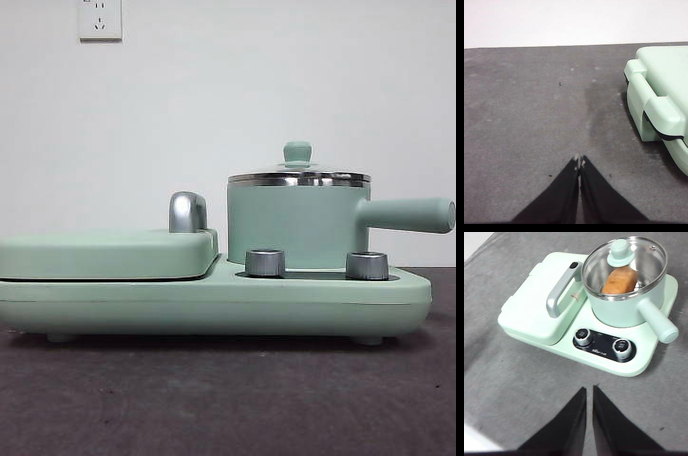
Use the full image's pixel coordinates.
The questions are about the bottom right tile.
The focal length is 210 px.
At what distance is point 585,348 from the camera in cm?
41.7

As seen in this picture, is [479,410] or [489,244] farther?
[489,244]

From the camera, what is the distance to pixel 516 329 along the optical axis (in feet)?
1.52

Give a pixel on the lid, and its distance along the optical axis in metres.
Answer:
(624, 260), 0.352 metres

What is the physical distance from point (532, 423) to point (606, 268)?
0.34 metres

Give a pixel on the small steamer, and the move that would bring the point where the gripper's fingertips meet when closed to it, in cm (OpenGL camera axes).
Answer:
(624, 302), offset (7.5, 10.0, -23.1)

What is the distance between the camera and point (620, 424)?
0.263ft

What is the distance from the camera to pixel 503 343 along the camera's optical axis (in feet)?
1.88

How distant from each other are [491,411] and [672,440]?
0.37m

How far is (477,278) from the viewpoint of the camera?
0.78 metres

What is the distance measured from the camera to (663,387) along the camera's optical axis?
15.24 inches

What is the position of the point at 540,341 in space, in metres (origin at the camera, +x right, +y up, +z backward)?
(-0.073, 0.006, -0.440)

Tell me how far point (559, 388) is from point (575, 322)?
147mm

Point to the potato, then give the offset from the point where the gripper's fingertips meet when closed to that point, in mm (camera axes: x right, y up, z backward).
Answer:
(620, 281), offset (70, 141, -249)

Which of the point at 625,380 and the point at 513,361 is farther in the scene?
the point at 513,361

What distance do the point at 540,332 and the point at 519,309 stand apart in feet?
0.33

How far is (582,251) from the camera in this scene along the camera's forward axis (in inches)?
27.34

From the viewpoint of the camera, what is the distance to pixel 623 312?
37.4cm

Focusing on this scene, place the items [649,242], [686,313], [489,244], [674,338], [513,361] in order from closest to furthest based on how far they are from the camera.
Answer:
[674,338]
[649,242]
[686,313]
[513,361]
[489,244]

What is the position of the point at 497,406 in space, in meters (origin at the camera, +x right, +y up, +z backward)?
(-0.170, -0.136, -0.474)
